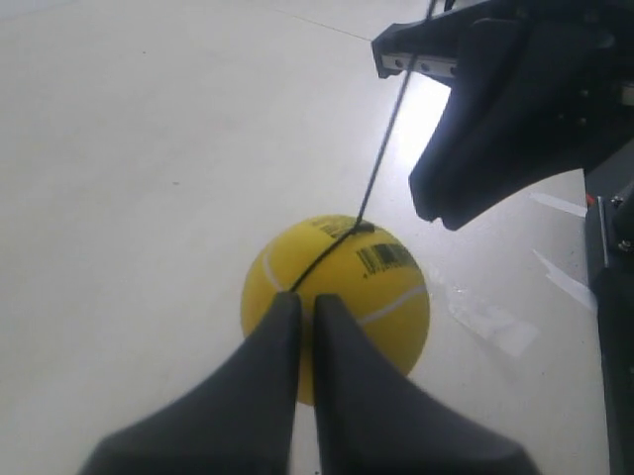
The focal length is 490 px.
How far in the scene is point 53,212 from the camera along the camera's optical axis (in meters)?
0.355

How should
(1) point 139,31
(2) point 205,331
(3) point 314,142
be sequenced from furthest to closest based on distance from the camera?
1. (1) point 139,31
2. (3) point 314,142
3. (2) point 205,331

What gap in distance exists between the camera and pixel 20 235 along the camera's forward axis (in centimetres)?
33.4

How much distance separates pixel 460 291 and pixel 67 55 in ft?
1.593

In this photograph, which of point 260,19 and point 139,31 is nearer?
point 139,31

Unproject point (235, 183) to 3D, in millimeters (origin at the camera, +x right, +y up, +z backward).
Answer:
(-68, 27, -417)

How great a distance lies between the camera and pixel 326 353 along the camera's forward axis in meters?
0.087

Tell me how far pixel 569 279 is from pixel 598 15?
0.938 ft

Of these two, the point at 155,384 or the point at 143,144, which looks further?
the point at 143,144

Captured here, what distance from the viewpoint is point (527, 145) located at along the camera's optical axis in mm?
175

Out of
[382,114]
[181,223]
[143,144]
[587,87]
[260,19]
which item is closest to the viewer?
[587,87]

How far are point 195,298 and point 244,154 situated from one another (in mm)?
177

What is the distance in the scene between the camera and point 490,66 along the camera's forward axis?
17.1 cm

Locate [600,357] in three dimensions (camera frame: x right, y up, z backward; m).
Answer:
(0.195, -0.097, -0.336)

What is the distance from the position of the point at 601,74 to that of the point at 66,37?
60.0cm

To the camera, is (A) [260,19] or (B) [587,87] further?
(A) [260,19]

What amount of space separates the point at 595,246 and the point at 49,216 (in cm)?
43.2

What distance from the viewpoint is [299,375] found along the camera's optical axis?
4.55 inches

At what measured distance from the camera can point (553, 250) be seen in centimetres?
41.8

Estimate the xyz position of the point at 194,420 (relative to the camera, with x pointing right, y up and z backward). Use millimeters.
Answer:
(-15, -26, -62)

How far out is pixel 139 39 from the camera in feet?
2.016

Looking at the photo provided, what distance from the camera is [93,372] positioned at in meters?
0.267

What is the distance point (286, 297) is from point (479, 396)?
0.755 feet
